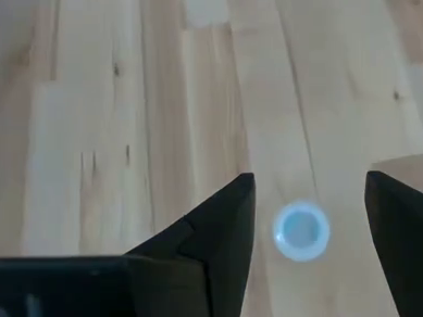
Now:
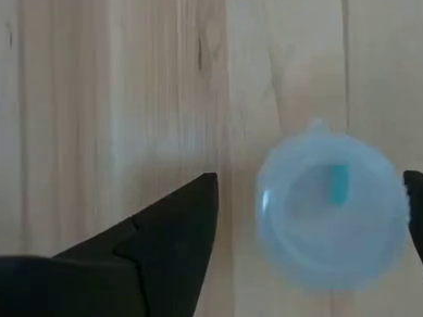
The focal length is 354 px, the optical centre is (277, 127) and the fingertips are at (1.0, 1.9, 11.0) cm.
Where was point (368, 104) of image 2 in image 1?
[327, 192]
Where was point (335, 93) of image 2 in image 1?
[309, 189]
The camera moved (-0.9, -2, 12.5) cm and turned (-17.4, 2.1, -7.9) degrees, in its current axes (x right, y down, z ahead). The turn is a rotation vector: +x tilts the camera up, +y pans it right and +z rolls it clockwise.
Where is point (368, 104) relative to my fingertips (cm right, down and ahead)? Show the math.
Match in image 1: (327, 192)
Lens distortion: small
Corrected for the turn = (327, 192) rotated by (17.4, -2.1, 7.9) degrees = (311, 89)
Shift in x = 311 - 368 = -57 px
Pixels from centre = 311 - 277 = 34 px
Depth = (focal length * move right - pixels from centre * move ahead) / shift = (354 * (-0.9) - 34 * 12.5) / (-57) = (-318.6 - 425) / (-57) = -743.6 / (-57) = 13.0 cm
Right of the camera = (x - centre x) * depth / focal length = (368 - 277) * 13.0 / 354 = 3.3 cm
Down from the camera = (y - centre y) * depth / focal length = (104 - 127) * 13.0 / 354 = -0.8 cm
Offset = (right, down, depth) - fingertips = (3.3, -0.8, 13.0) - (1.0, 1.9, 11.0) = (2.3, -2.7, 2.0) cm
If I closed now, would that point be between the fingertips? no
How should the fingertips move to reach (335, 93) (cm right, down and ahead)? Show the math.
Match in image 1: (309, 189)
Lens distortion: small
Corrected for the turn = (309, 189) rotated by (17.4, -2.1, 7.9) degrees = (294, 84)
Shift in x = 294 - 335 = -41 px
Pixels from centre = 294 - 277 = 17 px
Depth = (focal length * move right - pixels from centre * move ahead) / shift = (354 * (-0.9) - 17 * 12.5) / (-41) = (-318.6 - 212.5) / (-41) = -531.1 / (-41) = 13.0 cm
Right of the camera = (x - centre x) * depth / focal length = (335 - 277) * 13.0 / 354 = 2.1 cm
Down from the camera = (y - centre y) * depth / focal length = (93 - 127) * 13.0 / 354 = -1.2 cm
Offset = (right, down, depth) - fingertips = (2.1, -1.2, 13.0) - (1.0, 1.9, 11.0) = (1.1, -3.1, 2.0) cm
If I closed now, would that point be between the fingertips? no
